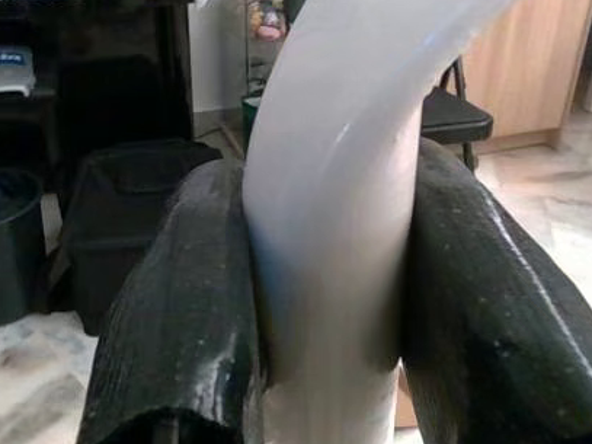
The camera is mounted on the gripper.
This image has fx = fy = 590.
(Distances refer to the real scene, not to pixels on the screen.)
the spot at x=425, y=203–the spot at x=287, y=326 distance: 2.3 cm
camera-nearest of the spot at x=393, y=271 and the spot at x=28, y=358: the spot at x=393, y=271
the spot at x=425, y=203 distance from viewpoint: 7.4 cm
depth reading for the spot at x=330, y=208: 6.4 cm
dist the spot at x=393, y=271 to the spot at x=28, y=358: 120.0 cm
the spot at x=389, y=338 distance from viewpoint: 7.9 cm
the spot at x=389, y=338 ↔ the spot at x=330, y=208 distance: 2.4 cm
the spot at x=285, y=329 distance from viewpoint: 7.6 cm
